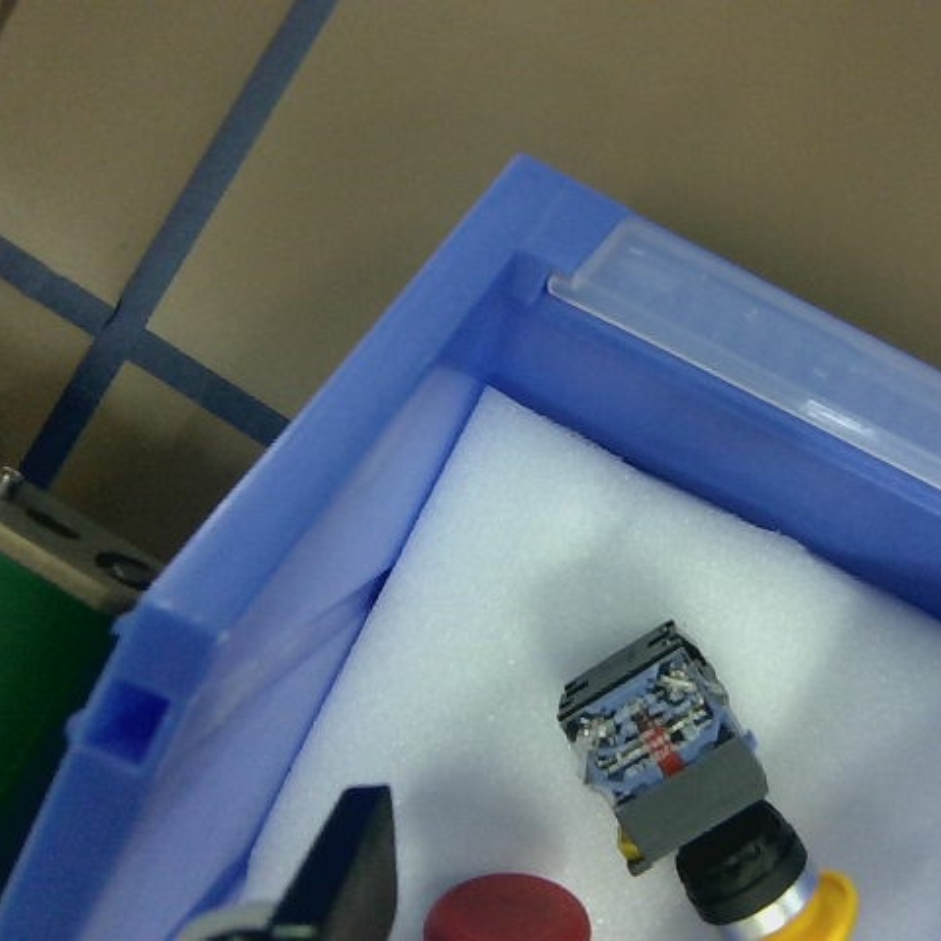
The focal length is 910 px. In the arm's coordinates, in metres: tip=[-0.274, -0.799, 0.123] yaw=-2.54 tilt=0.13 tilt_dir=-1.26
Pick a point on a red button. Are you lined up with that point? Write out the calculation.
Red button: at (508, 906)
Where the gripper would land: (637, 706)
Gap right in the picture ≈ -0.033 m
Gap up in the picture ≈ -0.052 m
Picture right, in the arm's axes = (cos(yaw), sin(yaw)) = (cos(-2.54), sin(-2.54)) = (-0.824, -0.566)
Picture up, in the arm's axes = (-sin(yaw), cos(yaw)) = (0.566, -0.824)
Move = gap right × picture right + gap up × picture up = -0.033 × (-0.824, -0.566) + (-0.052) × (0.566, -0.824) = (-0.002, 0.062) m
Target = tip + move = (-0.274, -0.799) + (-0.002, 0.062) = (-0.276, -0.737) m
Distance to move = √((-0.002)² + 0.062²) = 0.062 m
Lined up (within 0.02 m)? 0.062 ≥ 0.02, so no
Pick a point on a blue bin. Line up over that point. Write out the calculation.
Blue bin: at (557, 298)
Where the gripper would land: (637, 706)
Gap right in the picture ≈ -0.016 m
Gap up in the picture ≈ 0.095 m
Picture right, in the arm's axes = (cos(yaw), sin(yaw)) = (cos(-2.54), sin(-2.54)) = (-0.824, -0.566)
Picture up, in the arm's axes = (-sin(yaw), cos(yaw)) = (0.566, -0.824)
Move = gap right × picture right + gap up × picture up = -0.016 × (-0.824, -0.566) + 0.095 × (0.566, -0.824) = (0.067, -0.069) m
Target = tip + move = (-0.274, -0.799) + (0.067, -0.069) = (-0.207, -0.868) m
Distance to move = √(0.067² + (-0.069)²) = 0.096 m
Lined up before the move (within 0.02 m)? 0.096 ≥ 0.02, so no
